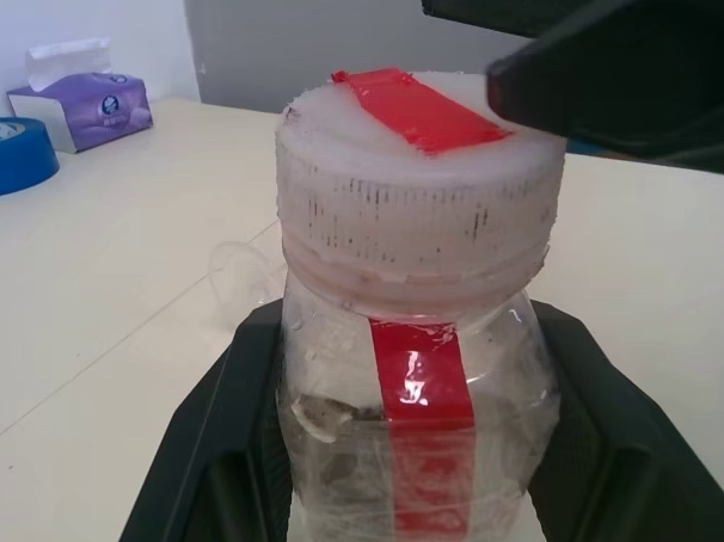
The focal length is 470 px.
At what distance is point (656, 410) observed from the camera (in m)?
0.06

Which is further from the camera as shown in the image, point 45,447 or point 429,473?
point 45,447

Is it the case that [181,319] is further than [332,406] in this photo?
Yes

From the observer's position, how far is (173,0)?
0.72m

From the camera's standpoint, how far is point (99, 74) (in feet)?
1.87

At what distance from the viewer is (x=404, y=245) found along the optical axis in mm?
56

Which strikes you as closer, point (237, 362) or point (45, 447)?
point (237, 362)

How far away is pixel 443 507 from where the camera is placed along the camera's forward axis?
67mm

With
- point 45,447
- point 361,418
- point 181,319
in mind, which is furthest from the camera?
point 181,319

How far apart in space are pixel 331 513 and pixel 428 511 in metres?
0.01

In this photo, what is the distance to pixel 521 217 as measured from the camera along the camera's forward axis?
5.8 centimetres

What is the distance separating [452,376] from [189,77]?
85.4cm

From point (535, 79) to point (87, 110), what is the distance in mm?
609

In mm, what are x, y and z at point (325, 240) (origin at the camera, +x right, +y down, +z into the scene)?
(-5, -4, 59)

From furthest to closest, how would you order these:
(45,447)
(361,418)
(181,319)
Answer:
(181,319) → (45,447) → (361,418)

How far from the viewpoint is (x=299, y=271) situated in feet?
0.21

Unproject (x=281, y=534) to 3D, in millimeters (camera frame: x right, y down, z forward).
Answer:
(-12, 38, 68)

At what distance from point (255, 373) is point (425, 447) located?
26mm

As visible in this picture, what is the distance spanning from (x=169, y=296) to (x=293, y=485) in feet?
0.86

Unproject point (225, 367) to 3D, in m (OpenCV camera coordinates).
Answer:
(-0.020, 0.014, 0.069)

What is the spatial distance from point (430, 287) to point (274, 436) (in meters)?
0.03

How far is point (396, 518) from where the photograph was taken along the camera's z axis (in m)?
0.07

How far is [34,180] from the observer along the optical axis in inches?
18.26
